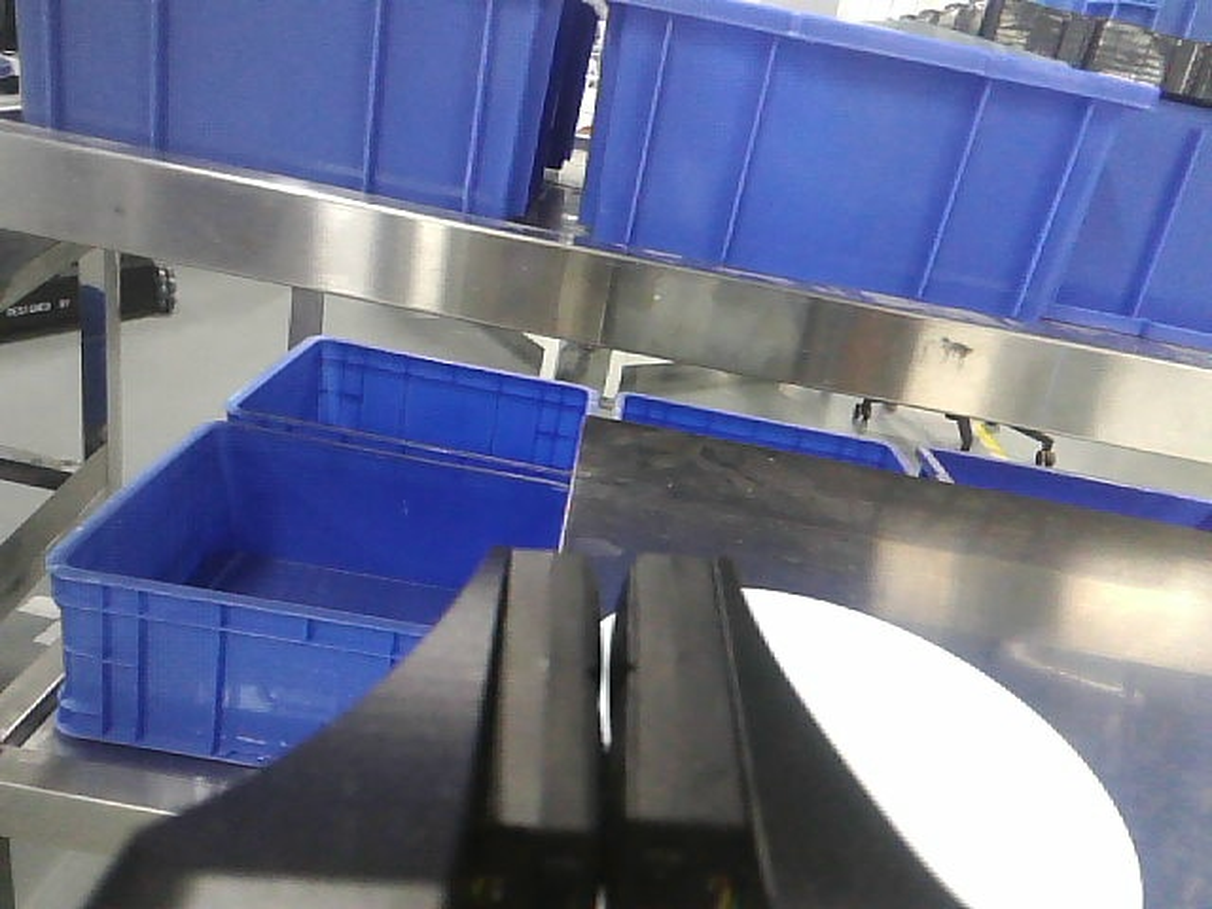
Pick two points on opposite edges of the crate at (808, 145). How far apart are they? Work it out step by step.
Actual span ≈ 29.8 cm
Opposite edges: (598, 109), (1089, 194)
Span in the image = sqrt((1089 - 598)^2 + (194 - 109)^2) = 498 px
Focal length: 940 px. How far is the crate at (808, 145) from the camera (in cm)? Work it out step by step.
Distance = focal length * actual span / span in the image = 940 * 29.8 / 498 = 56.2 cm
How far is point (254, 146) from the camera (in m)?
0.586
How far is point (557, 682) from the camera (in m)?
0.091
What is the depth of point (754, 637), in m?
0.099
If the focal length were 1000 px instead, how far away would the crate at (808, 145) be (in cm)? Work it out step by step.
Distance = focal length * actual span / span in the image = 1000 * 29.8 / 498 = 59.8 cm
